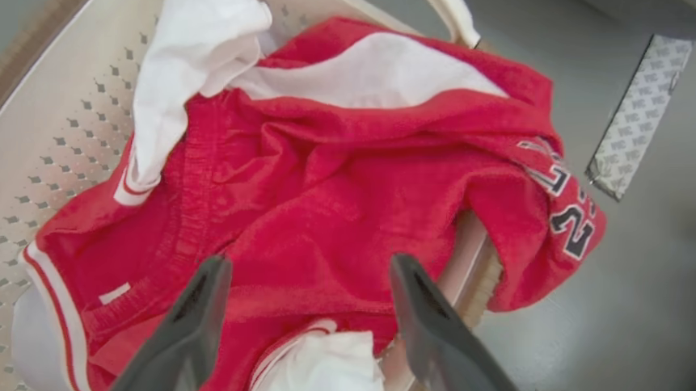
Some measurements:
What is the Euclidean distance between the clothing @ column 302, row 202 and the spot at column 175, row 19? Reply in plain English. The clothing @ column 302, row 202 and the spot at column 175, row 19 are 0.112m apart.
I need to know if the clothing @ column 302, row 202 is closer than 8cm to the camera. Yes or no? no
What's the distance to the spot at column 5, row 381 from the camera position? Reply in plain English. The spot at column 5, row 381 has a depth from the camera of 0.189m.
